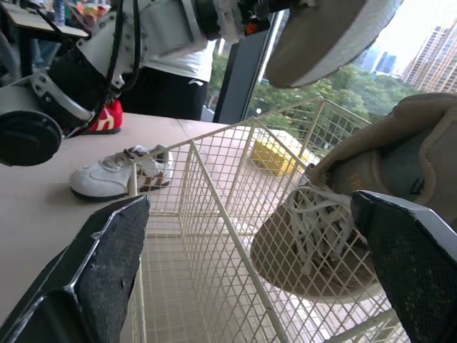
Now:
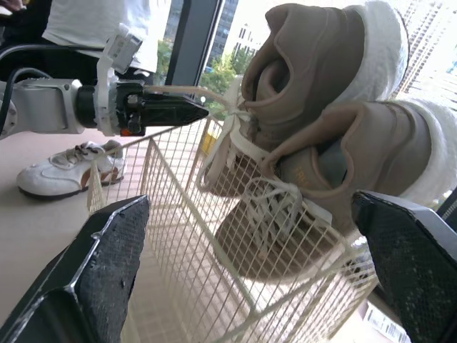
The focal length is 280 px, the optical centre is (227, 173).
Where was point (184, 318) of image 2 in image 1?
[214, 342]
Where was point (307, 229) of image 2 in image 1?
[364, 253]
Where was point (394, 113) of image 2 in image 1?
out of view
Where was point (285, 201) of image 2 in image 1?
[336, 216]
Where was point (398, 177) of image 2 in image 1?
out of view
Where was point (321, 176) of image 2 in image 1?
[385, 186]
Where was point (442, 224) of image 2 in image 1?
on the gripper
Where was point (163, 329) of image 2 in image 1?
out of view
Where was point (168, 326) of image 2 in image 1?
out of view
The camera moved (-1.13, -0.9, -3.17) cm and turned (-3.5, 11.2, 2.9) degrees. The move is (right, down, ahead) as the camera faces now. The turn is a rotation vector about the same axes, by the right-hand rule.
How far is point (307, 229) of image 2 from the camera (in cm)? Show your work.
Match in image 1: (364, 253)
Lens distortion: small
Corrected for the turn = (364, 253) rotated by (3.5, -11.2, -2.9) degrees = (303, 225)
Shift in x = 303 - 307 = -4 px, too small to triangulate
Estimated depth ≈ 23.1 cm
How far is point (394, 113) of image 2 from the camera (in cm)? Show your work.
Match in image 1: out of view, so can't triangulate
Estimated depth ≈ 18.3 cm
